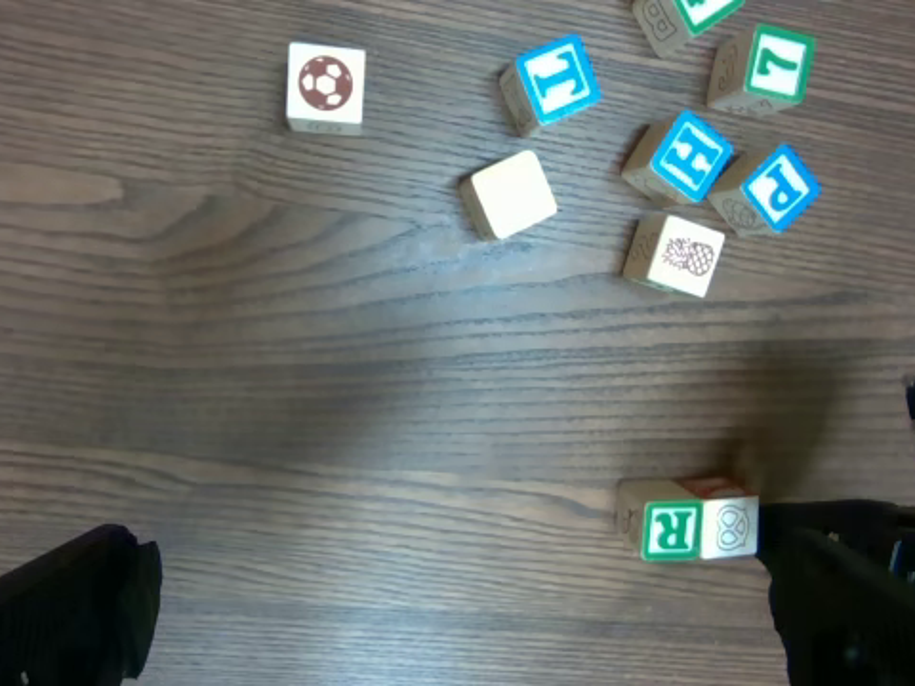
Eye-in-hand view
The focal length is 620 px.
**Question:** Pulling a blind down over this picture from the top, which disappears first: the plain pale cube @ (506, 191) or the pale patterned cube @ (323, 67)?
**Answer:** the pale patterned cube

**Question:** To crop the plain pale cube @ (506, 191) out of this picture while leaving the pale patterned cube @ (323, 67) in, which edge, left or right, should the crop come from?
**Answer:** right

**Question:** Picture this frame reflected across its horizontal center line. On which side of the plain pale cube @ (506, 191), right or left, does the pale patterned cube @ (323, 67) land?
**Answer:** left

